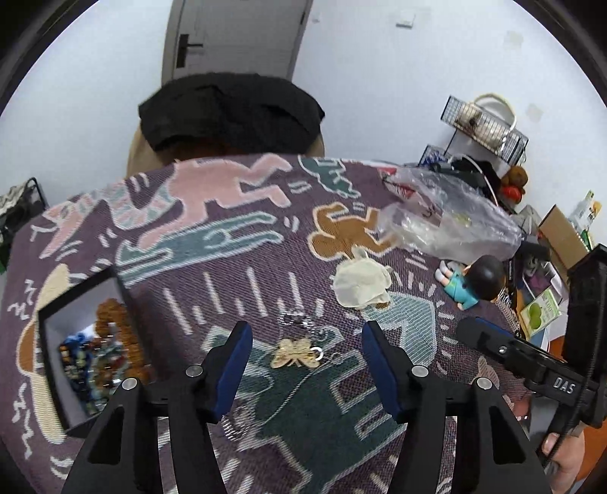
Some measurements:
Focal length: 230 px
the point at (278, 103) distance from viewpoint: 18.7 inches
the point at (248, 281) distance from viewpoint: 9.7 inches
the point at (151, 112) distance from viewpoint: 14.1 inches
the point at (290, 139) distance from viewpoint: 20.0 inches
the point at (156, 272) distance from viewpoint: 8.8 inches
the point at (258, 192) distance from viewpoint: 14.1 inches
